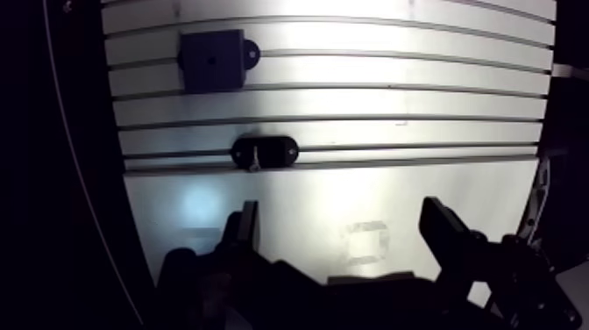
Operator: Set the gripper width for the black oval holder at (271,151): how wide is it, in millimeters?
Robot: 51
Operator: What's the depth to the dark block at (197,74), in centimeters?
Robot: 40.2
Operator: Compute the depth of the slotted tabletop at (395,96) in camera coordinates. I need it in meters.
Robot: 0.496
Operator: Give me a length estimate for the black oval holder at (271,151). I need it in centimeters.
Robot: 10.6
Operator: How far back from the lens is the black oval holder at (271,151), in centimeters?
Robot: 51.4
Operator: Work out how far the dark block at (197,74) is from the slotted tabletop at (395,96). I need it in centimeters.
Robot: 29.9
